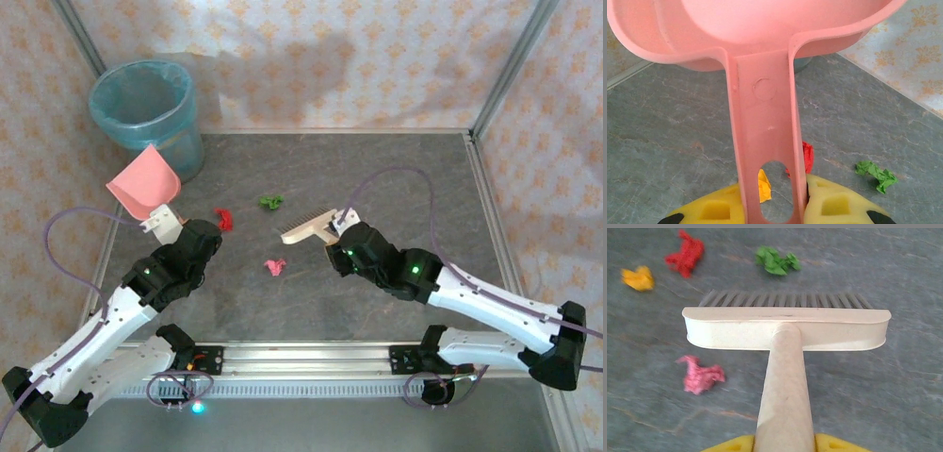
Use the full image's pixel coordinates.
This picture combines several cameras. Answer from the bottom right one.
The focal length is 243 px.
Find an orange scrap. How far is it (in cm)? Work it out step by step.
Location: (638, 278)
Edges: (622, 281), (652, 277)
Span in the image = √((652 − 622)² + (281 − 277)²) = 30 px
True span ≈ 4.5 cm
Depth = focal length × true span / span in the image = 243 × 4.5 / 30 = 36.5 cm
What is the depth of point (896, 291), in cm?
37.3
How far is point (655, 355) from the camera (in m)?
0.335
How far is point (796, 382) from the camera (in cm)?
11.0
